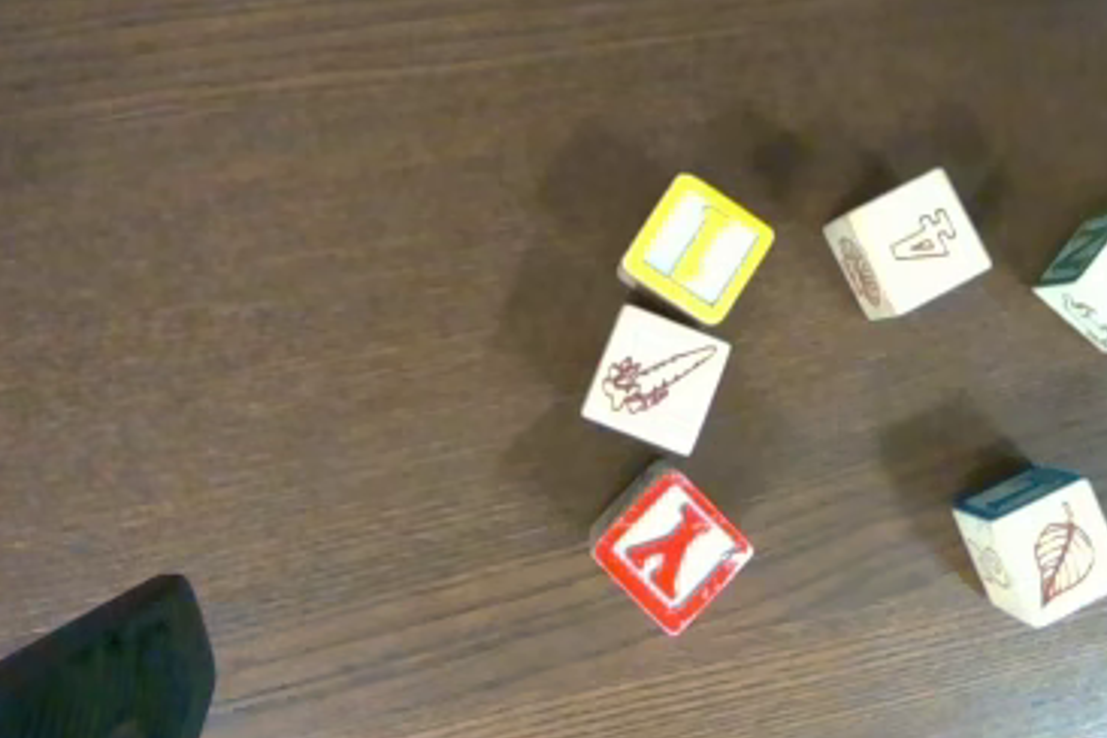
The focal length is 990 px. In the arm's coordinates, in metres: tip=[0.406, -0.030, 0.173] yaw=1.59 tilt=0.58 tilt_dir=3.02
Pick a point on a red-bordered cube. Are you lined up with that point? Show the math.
Red-bordered cube: pixel (669, 545)
Spot straight below the gripper: (635, 485)
Gap right in the image ≈ 0.009 m
Gap up in the image ≈ -0.015 m
Image right, in the arm's axes = (cos(yaw), sin(yaw)) = (cos(1.59), sin(1.59)) = (-0.019, 1.000)
Image up, in the arm's axes = (-sin(yaw), cos(yaw)) = (-1.000, -0.019)
Move = gap right · image right + gap up · image up = 0.009 · (-0.019, 1.000) + (-0.015) · (-1.000, -0.019) = (0.015, 0.009) m
New position = tip + move = (0.406, -0.030) + (0.015, 0.009) = (0.421, -0.021) m
Distance to move = √(0.015² + 0.009²) = 0.017 m
Lined up (within 0.02 m)? 0.017 < 0.02, so yes
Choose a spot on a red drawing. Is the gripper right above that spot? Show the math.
Red drawing: pixel (627, 376)
Spot straight below the gripper: (635, 485)
Gap right in the image ≈ -0.002 m
Gap up in the image ≈ 0.027 m
Image right, in the arm's axes = (cos(yaw), sin(yaw)) = (cos(1.59), sin(1.59)) = (-0.019, 1.000)
Image up, in the arm's axes = (-sin(yaw), cos(yaw)) = (-1.000, -0.019)
Move = gap right · image right + gap up · image up = -0.002 · (-0.019, 1.000) + 0.027 · (-1.000, -0.019) = (-0.027, -0.003) m
New position = tip + move = (0.406, -0.030) + (-0.027, -0.003) = (0.379, -0.033) m
Distance to move = √((-0.027)² + (-0.003)²) = 0.027 m
Lined up (within 0.02 m)? 0.027 ≥ 0.02, so no
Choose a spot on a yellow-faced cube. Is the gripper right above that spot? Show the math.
Yellow-faced cube: pixel (697, 255)
Spot straight below the gripper: (635, 485)
Gap right in the image ≈ 0.014 m
Gap up in the image ≈ 0.058 m
Image right, in the arm's axes = (cos(yaw), sin(yaw)) = (cos(1.59), sin(1.59)) = (-0.019, 1.000)
Image up, in the arm's axes = (-sin(yaw), cos(yaw)) = (-1.000, -0.019)
Move = gap right · image right + gap up · image up = 0.014 · (-0.019, 1.000) + 0.058 · (-1.000, -0.019) = (-0.058, 0.013) m
New position = tip + move = (0.406, -0.030) + (-0.058, 0.013) = (0.348, -0.017) m
Distance to move = √((-0.058)² + 0.013²) = 0.059 m
Lined up (within 0.02 m)? 0.059 ≥ 0.02, so no
